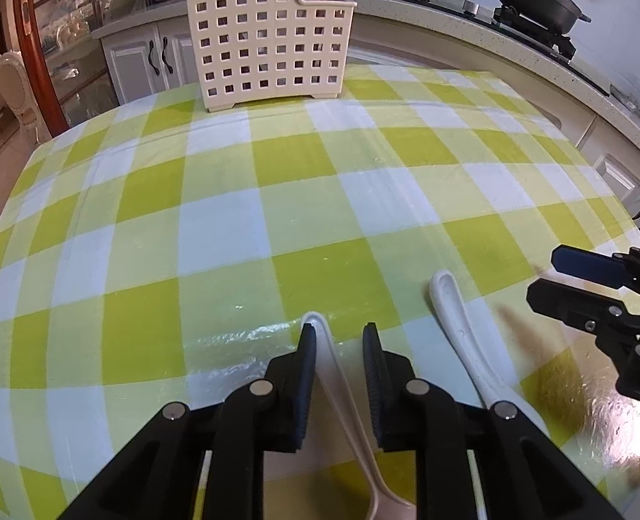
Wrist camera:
> depth from camera for the checked tablecloth @ column 228, row 215
Report lengths in m.
0.179 metres.
> depth from camera for point column 446, row 142
Report lengths in m.
0.239 metres.
> depth from camera for point column 224, row 238
Report lengths in m.
0.170 metres.
> depth from camera for the beige spoon @ column 341, row 404
Report lengths in m.
0.121 metres.
> depth from camera for point column 420, row 443
Report lengths in m.
0.059 metres.
> depth from camera for point column 231, row 167
Report lengths in m.
0.204 metres.
> Camera-to-point column 327, row 496 range in m?
0.098 metres.
> hey which is further back, point column 169, row 269 or point column 183, row 39
Point column 183, row 39.
